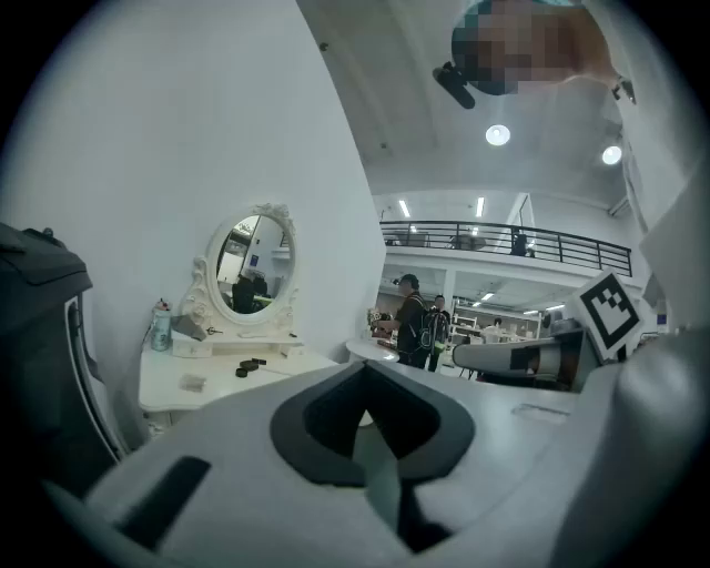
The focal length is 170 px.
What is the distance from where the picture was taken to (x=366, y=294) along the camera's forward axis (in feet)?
6.80

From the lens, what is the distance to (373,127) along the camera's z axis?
3.64 metres

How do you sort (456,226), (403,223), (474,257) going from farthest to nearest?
1. (403,223)
2. (456,226)
3. (474,257)

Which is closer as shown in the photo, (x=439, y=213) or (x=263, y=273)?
(x=263, y=273)

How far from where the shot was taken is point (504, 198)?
13.038ft

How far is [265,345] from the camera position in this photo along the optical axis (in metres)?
0.90

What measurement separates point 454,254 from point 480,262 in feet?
2.12

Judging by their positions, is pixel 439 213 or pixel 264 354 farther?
pixel 439 213

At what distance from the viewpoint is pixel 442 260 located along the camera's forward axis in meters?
3.68

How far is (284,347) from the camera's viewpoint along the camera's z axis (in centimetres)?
90.8

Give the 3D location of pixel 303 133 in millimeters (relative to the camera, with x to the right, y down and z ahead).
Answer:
(-393, -1009, 896)

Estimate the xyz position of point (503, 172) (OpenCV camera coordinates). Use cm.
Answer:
(401.0, -307.1, 338.6)

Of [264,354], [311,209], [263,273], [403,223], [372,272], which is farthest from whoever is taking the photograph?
[403,223]

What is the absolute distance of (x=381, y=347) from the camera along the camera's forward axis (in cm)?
177.3

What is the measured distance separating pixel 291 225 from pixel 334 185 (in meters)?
0.58

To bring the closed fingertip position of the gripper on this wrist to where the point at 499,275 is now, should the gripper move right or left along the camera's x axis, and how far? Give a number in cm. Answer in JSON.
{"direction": "right", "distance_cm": 310.4}

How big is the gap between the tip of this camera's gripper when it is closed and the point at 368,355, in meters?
1.44

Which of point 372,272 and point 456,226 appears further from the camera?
point 456,226

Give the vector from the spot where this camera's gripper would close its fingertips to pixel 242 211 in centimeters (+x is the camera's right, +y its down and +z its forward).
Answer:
(-60.7, -40.6, 60.1)

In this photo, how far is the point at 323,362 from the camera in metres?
0.97

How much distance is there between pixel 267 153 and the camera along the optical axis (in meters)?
0.74

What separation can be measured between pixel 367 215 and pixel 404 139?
384.9 centimetres

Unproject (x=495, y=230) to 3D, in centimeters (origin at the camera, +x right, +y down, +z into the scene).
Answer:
(345.1, -130.9, 355.0)

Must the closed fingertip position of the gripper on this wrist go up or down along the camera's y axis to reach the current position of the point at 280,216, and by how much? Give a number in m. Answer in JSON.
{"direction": "up", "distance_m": 0.431}

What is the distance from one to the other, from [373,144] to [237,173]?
16.173ft

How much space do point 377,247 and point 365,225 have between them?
1.431 ft

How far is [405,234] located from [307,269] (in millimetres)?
3663
